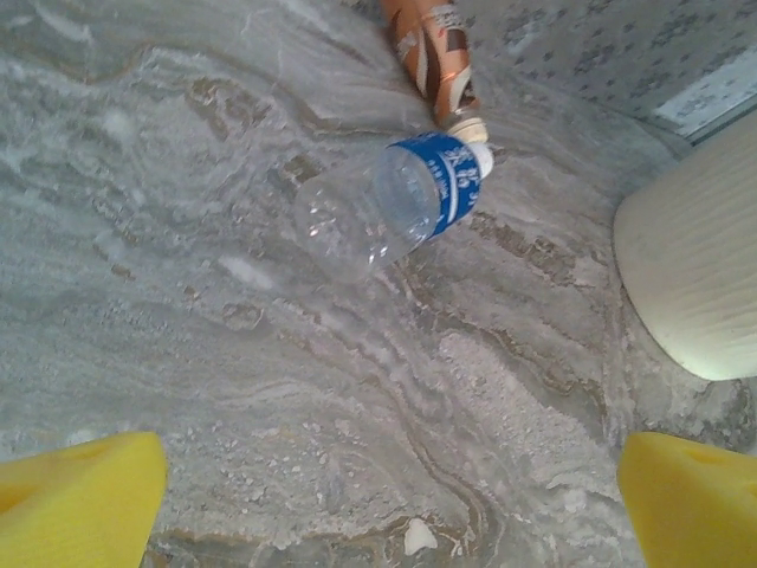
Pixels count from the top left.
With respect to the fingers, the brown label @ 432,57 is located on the right.
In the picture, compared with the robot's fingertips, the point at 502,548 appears lower.
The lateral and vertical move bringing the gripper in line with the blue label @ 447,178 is 3.6 centimetres right and 0.6 centimetres up.
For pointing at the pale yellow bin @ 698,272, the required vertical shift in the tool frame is down.
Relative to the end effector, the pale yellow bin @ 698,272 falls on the right.
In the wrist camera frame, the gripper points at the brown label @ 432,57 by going up.
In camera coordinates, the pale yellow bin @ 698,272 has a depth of 39.8 centimetres.
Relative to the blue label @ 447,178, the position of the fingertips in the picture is lower.
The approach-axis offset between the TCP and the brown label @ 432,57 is 34.9 centimetres.
